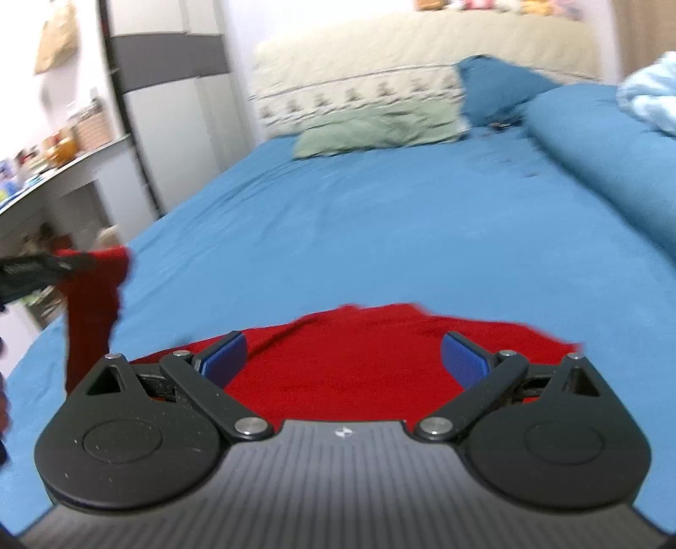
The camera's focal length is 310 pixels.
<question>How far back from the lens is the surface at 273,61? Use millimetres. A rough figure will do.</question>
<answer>1282</answer>
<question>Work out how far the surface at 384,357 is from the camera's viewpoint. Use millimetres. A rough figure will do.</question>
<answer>324</answer>
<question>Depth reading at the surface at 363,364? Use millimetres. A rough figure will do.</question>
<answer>323</answer>
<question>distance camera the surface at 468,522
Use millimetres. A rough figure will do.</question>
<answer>36</answer>
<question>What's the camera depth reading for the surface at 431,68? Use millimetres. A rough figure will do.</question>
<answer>1157</answer>
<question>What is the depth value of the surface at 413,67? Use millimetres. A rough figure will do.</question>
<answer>1172</answer>
